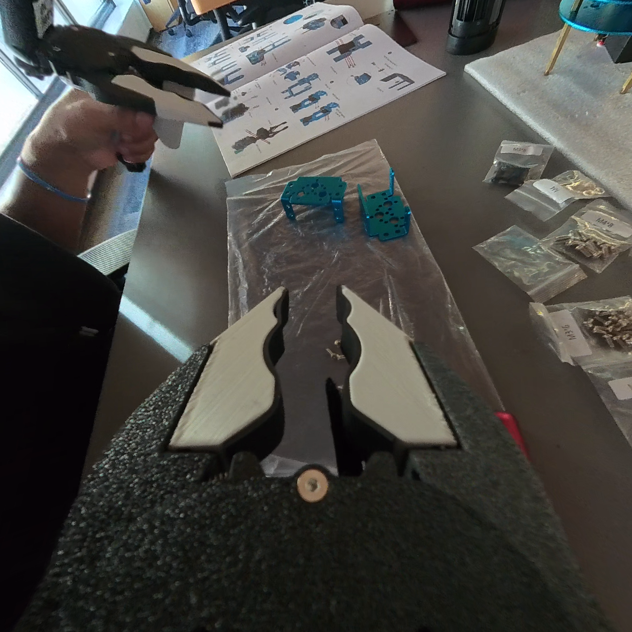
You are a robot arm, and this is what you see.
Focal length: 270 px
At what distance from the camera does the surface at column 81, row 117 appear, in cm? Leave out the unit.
29.1
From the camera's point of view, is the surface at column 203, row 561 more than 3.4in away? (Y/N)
N
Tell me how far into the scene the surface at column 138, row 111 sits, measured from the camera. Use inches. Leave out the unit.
11.7
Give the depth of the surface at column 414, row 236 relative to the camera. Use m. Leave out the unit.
0.223
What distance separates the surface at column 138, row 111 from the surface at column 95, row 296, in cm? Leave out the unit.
21.2
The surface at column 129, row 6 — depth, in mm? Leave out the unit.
2970
